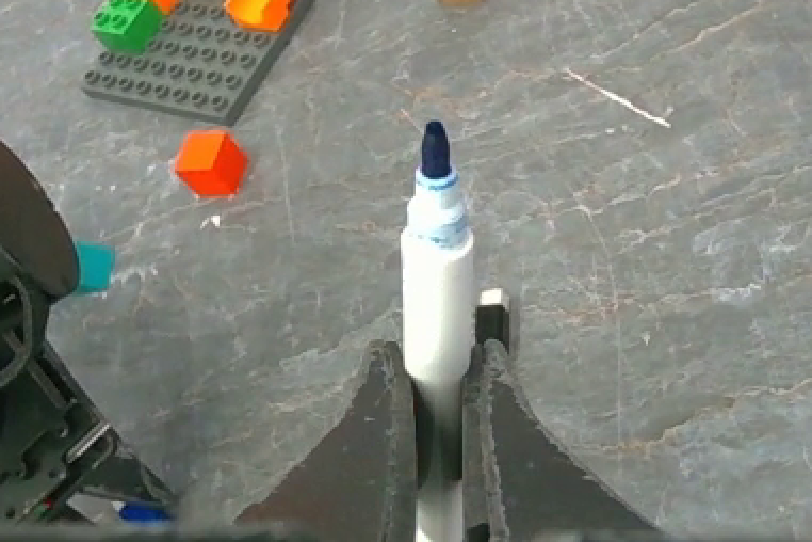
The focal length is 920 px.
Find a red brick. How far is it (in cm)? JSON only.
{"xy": [209, 161], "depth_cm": 48.4}
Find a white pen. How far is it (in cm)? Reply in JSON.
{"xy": [437, 276], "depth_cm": 11.2}
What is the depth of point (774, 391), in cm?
35.1
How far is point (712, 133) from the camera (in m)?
0.421
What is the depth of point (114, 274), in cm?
49.8
